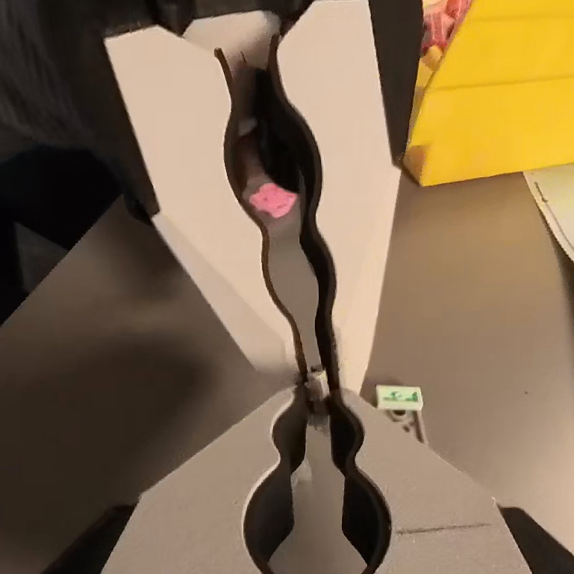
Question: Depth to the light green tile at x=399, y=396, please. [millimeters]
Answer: 205 mm

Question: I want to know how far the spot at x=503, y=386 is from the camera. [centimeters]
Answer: 22.3 cm

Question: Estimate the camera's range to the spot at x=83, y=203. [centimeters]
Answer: 48.2 cm

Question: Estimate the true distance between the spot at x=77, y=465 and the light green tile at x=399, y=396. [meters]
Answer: 0.108 m

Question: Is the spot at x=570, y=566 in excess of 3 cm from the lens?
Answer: Yes

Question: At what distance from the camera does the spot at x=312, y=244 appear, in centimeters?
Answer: 16.1 cm

